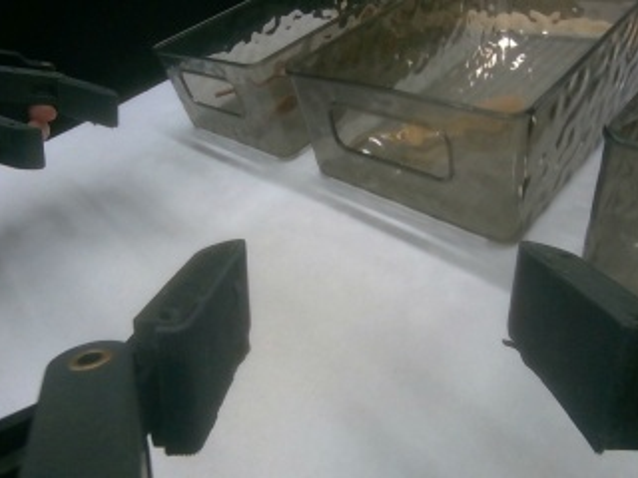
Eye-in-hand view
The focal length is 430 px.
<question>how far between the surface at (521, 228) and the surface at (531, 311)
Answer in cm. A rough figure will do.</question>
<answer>14</answer>
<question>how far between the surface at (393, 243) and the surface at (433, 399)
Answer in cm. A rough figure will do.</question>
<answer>9</answer>
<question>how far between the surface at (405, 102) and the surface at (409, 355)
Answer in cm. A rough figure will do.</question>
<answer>12</answer>
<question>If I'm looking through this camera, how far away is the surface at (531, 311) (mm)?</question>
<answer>87</answer>
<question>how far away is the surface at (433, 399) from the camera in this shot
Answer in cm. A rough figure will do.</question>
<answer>17</answer>
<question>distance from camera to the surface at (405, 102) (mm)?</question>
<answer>206</answer>
